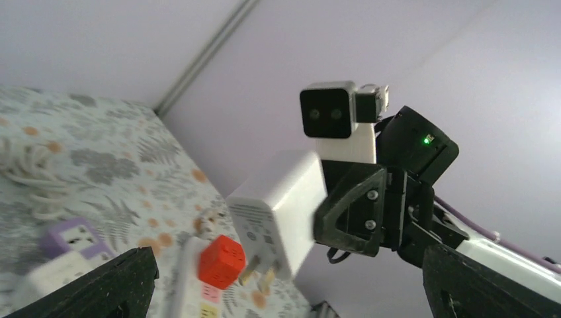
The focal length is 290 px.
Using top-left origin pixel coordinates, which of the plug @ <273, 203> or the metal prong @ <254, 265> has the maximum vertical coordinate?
the metal prong
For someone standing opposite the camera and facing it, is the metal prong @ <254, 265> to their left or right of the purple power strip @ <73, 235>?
left
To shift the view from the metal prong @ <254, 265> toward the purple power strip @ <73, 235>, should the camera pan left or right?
left
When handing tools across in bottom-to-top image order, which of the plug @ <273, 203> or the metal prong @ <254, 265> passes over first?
the metal prong
